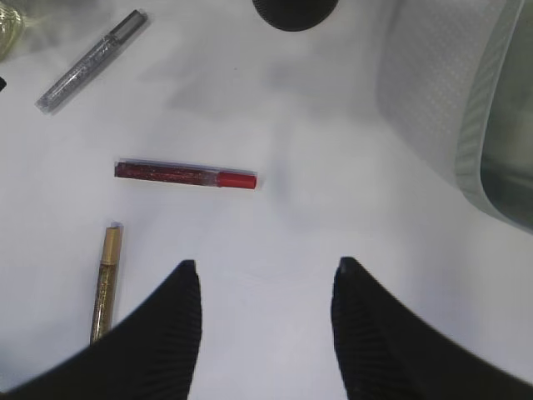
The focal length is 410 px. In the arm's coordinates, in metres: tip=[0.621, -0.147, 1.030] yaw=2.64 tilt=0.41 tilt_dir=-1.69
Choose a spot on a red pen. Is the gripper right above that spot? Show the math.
Red pen: pixel (185, 174)
Where the gripper would land: (303, 202)
Gap right in the picture ≈ -0.103 m
Gap up in the picture ≈ 0.023 m
Picture right, in the arm's axes = (cos(yaw), sin(yaw)) = (cos(2.64), sin(2.64)) = (-0.877, 0.481)
Picture up, in the arm's axes = (-sin(yaw), cos(yaw)) = (-0.481, -0.877)
Move = gap right × picture right + gap up × picture up = -0.103 × (-0.877, 0.481) + 0.023 × (-0.481, -0.877) = (0.079, -0.070) m
Goal = tip + move = (0.621, -0.147) + (0.079, -0.070) = (0.700, -0.217) m
Distance to move = √(0.079² + (-0.070)²) = 0.106 m
Lined up (within 0.02 m)? 0.106 ≥ 0.02, so no
